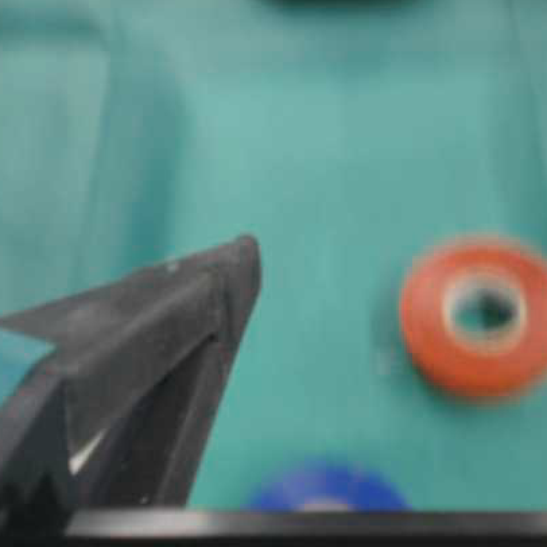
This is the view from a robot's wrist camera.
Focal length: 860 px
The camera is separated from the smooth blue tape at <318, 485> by 33.6 cm.
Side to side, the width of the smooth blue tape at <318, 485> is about 1.4 cm.
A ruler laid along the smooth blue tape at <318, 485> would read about 5.1 cm.
